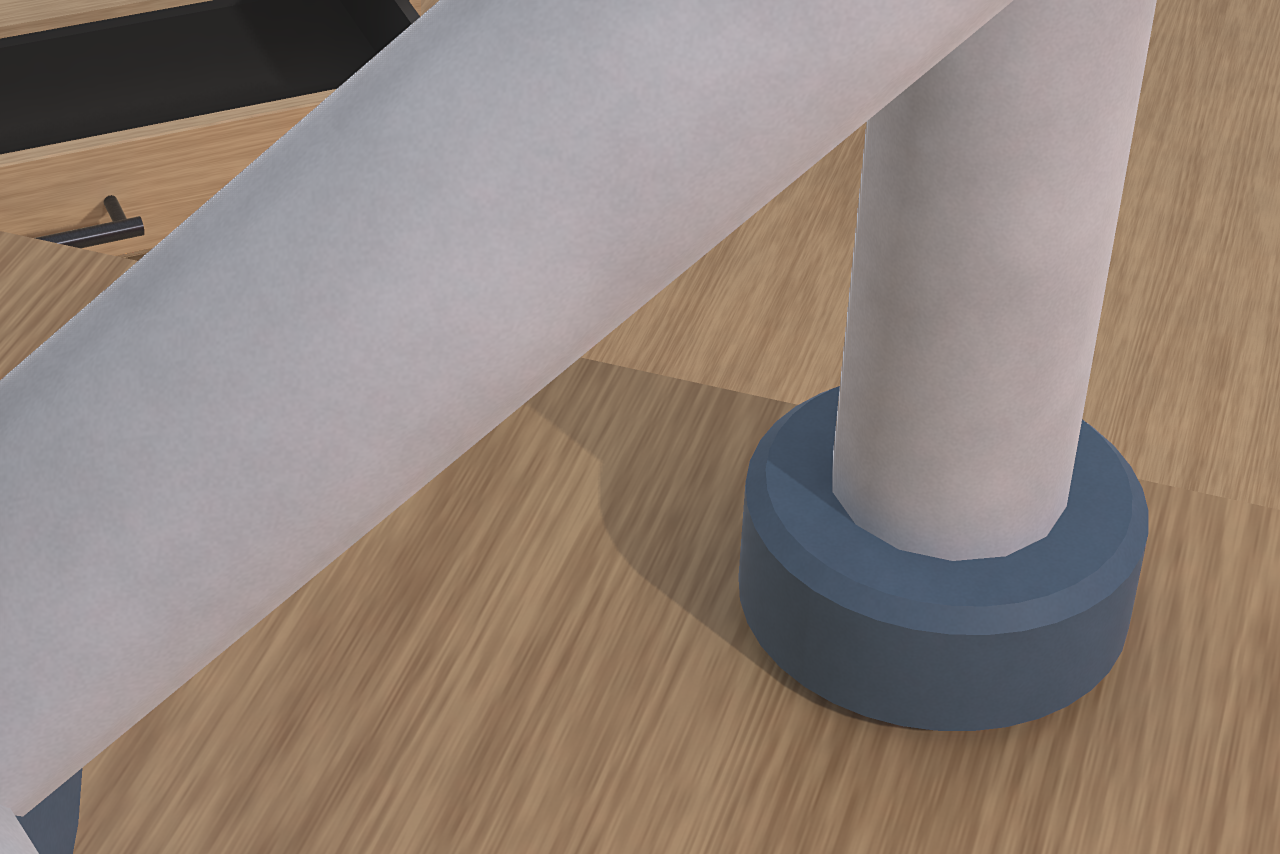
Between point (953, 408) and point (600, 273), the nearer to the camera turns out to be point (600, 273).
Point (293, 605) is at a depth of five hundred fifty millimetres.
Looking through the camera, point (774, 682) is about five hundred thirty-six millimetres away.
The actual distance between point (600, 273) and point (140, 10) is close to one thousand two hundred forty-three millimetres.
